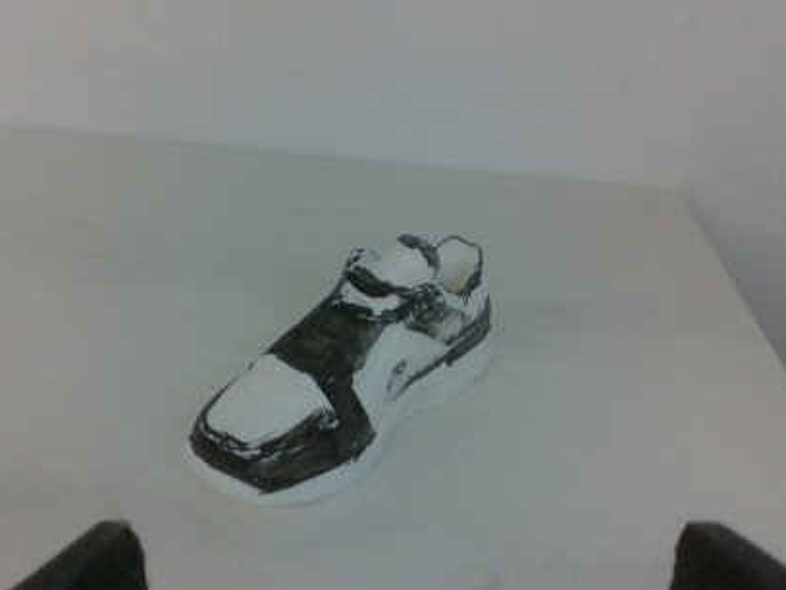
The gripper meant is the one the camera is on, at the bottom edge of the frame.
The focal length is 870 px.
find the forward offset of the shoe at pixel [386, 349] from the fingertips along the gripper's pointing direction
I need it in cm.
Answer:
22.5 cm
